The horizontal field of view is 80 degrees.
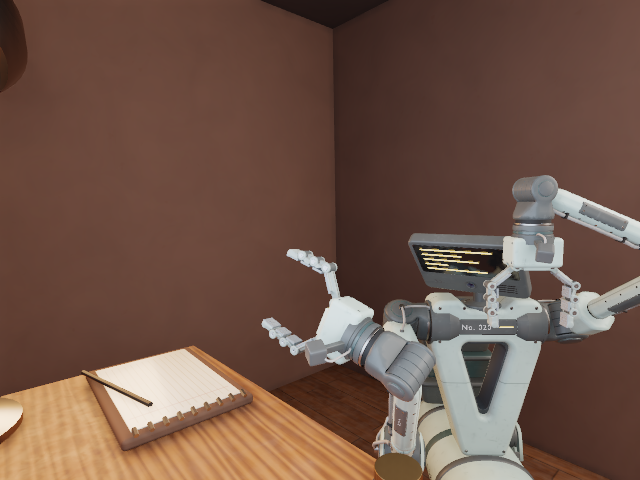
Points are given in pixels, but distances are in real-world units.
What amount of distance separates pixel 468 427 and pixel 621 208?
1293mm

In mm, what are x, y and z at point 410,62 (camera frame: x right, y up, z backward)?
(566, 1110, -2399)

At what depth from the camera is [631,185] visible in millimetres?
1635

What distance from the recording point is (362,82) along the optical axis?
8.863 ft

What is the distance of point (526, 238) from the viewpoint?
65.4 cm

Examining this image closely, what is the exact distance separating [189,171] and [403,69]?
1.48m

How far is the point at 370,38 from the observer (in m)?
2.62

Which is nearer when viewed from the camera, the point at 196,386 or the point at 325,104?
the point at 196,386

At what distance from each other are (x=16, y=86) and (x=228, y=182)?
108.1 cm

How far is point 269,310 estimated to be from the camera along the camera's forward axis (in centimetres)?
263.8

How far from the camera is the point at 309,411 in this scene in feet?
7.88

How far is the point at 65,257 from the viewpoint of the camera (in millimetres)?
1834

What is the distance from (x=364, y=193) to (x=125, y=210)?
5.081 feet

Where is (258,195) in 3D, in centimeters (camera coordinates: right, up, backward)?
(-40.5, 29.3, -252.9)

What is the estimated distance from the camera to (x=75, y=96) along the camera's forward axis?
71.86 inches

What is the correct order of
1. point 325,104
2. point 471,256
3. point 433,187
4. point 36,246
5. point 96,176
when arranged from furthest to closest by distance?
1. point 325,104
2. point 433,187
3. point 96,176
4. point 36,246
5. point 471,256

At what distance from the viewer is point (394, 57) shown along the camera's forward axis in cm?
248.5

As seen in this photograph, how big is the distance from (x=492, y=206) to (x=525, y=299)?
1.22 metres

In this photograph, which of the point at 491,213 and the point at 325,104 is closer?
the point at 491,213

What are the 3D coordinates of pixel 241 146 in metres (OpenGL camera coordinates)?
(-0.496, 0.591, -2.426)

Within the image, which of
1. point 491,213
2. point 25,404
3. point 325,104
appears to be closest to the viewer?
point 25,404

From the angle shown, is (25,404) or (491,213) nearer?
(25,404)

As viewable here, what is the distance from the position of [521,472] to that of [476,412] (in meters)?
0.18
